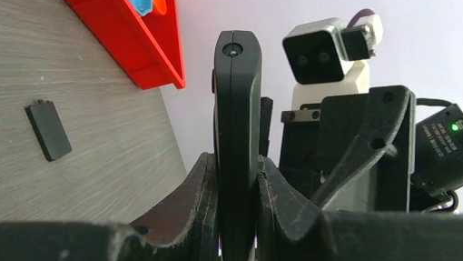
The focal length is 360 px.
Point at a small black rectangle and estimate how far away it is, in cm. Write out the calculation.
Position in the image: (43, 115)
Edge pixels: (37, 101), (60, 156)
Apparent size = sqrt((60 - 37)^2 + (156 - 101)^2) = 60 px
Actual size ≈ 5.8 cm
Distance from the camera = focal length * actual size / apparent size = 360 * 5.8 / 60 = 34.8 cm
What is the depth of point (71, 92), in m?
0.41
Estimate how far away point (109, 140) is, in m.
0.47
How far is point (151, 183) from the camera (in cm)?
55.8
